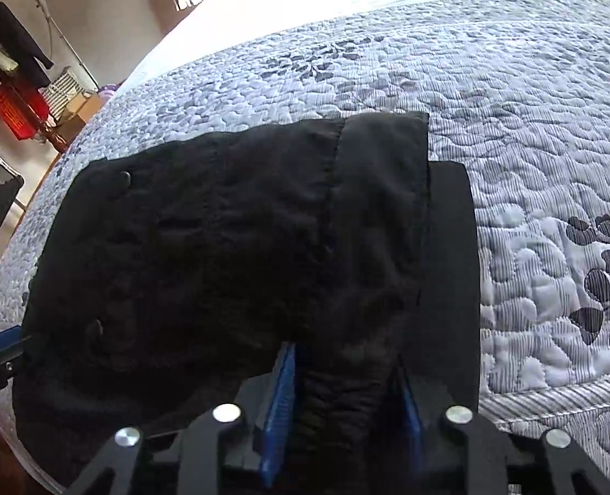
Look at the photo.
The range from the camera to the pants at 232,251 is 0.136 m.
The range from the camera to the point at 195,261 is 0.142 m.
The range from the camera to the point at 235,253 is 0.135 m.
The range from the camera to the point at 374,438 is 0.101 m.
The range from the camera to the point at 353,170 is 0.137 m.
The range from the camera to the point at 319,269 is 0.123 m.
